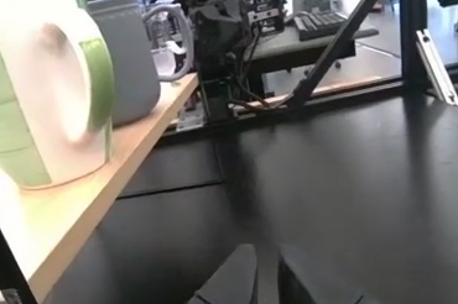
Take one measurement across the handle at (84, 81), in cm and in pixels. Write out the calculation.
Physical span ≈ 5.5 cm
Edges: (74, 9), (92, 133)
Span in the image = √((92 - 74)² + (133 - 9)²) = 125 px
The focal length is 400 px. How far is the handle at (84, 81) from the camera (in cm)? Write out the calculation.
Depth = focal length · physical span / span in the image = 400 · 5.5 / 125 = 17.6 cm
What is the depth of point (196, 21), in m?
0.518
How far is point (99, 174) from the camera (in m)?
0.223
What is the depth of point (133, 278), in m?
0.379
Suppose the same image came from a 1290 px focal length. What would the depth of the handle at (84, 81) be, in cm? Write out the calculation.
Depth = focal length · physical span / span in the image = 1290 · 5.5 / 125 = 56.8 cm
